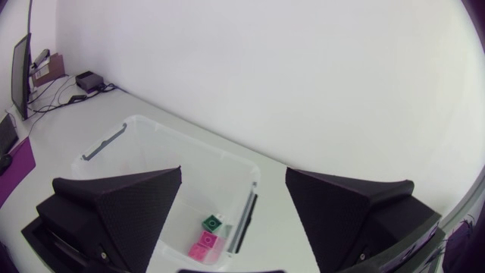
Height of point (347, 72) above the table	340 millimetres
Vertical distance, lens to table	380 millimetres
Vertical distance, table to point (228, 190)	99 millimetres
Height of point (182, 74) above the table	170 millimetres
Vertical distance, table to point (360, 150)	153 millimetres
